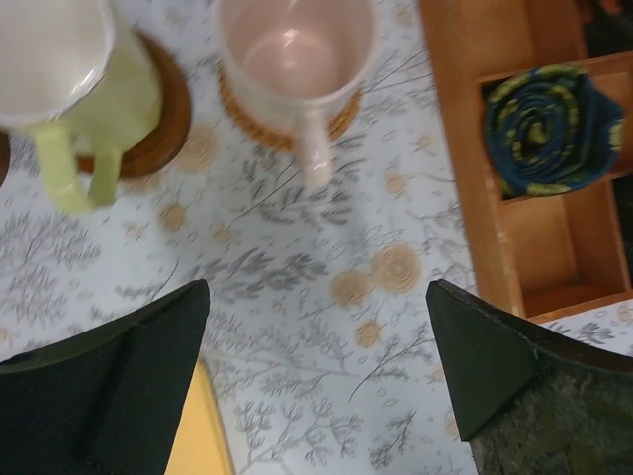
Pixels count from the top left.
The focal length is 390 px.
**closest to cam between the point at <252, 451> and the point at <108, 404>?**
The point at <108, 404>

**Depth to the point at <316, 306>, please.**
Around 0.298 m

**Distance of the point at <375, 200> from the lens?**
Around 0.302 m

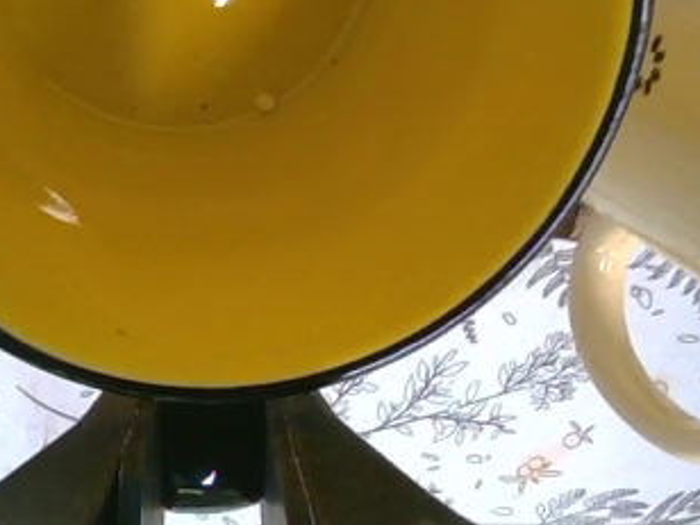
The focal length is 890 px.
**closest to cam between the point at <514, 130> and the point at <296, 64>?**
The point at <514, 130>

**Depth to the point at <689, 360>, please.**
Around 0.274 m

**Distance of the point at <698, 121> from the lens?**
Around 0.133 m

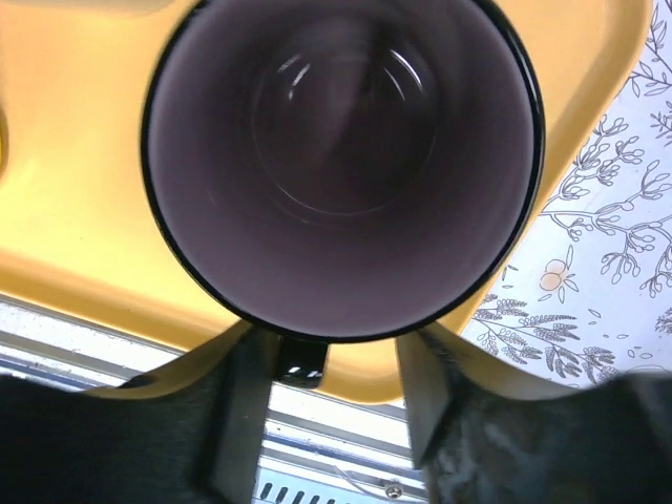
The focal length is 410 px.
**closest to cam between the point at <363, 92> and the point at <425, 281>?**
The point at <425, 281>

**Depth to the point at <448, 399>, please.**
Around 0.077 m

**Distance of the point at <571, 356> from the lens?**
Around 0.223 m

